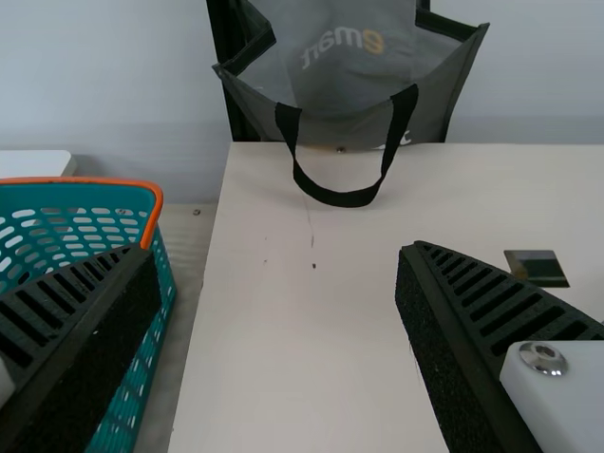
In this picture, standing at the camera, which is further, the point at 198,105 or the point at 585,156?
the point at 198,105

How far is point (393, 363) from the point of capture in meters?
0.37

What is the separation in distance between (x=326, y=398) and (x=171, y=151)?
25.62 inches

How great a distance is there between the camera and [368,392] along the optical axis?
0.35 m

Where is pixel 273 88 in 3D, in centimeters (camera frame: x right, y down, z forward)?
(-3.5, -16.8, 44.9)

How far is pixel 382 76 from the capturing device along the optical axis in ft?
2.01

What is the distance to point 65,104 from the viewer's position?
728 millimetres

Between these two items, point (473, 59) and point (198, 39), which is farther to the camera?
point (198, 39)

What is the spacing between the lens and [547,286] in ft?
1.39

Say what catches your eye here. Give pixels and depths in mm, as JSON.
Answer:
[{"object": "grey bag", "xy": [355, 68], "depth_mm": 631}]

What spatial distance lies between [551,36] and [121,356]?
2.661 feet

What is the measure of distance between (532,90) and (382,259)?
54.1 cm

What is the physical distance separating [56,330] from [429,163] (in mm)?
538

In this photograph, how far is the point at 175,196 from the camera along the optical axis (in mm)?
921

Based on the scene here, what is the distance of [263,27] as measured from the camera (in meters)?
0.38

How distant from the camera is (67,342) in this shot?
76mm

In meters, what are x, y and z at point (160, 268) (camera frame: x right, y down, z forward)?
(-0.185, 0.055, 0.487)

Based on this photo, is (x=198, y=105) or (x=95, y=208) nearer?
(x=95, y=208)
